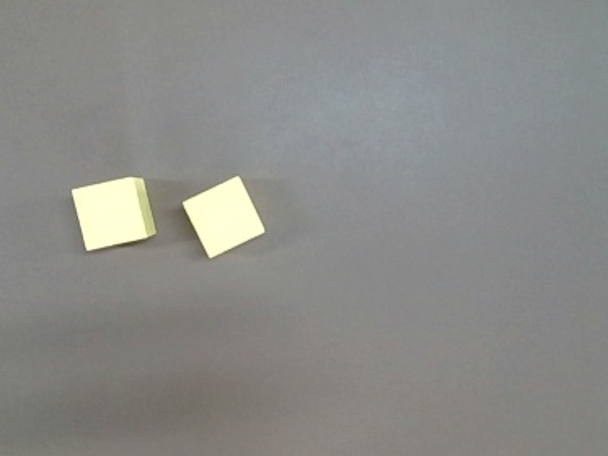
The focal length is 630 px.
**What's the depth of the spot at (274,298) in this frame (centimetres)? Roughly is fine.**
~68 centimetres.

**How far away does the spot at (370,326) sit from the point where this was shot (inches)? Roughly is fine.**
~27 inches.

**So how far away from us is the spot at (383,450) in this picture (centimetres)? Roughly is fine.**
~70 centimetres.

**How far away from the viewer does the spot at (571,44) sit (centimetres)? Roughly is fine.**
~69 centimetres.

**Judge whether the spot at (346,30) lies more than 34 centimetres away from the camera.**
Yes.

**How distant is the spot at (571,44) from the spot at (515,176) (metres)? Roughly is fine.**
~0.15 metres.

